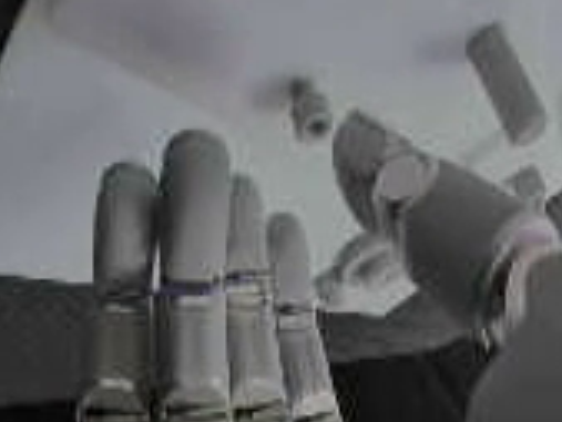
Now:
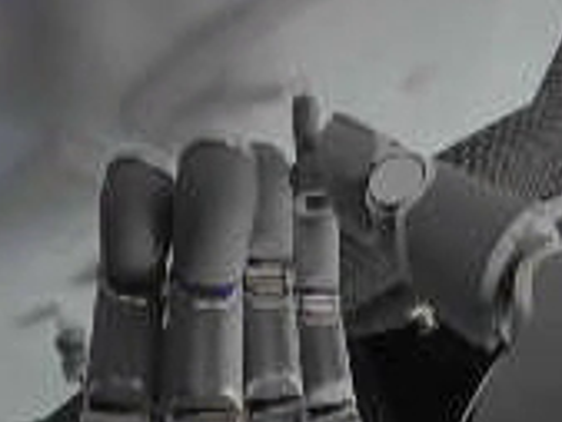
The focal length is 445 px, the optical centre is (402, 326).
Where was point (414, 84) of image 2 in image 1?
out of view
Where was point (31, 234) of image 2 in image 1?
[499, 150]
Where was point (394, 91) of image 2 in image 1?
out of view
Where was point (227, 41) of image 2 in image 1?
out of view
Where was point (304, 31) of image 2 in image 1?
out of view
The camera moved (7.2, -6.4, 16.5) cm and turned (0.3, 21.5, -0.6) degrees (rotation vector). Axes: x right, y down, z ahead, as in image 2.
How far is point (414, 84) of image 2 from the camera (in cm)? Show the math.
In image 1: out of view, so can't triangulate
Estimated depth: about 16.2 cm
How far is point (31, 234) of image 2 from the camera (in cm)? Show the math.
In image 1: (499, 150)
Lens distortion: too large to triangulate
Estimated depth: about 10.6 cm
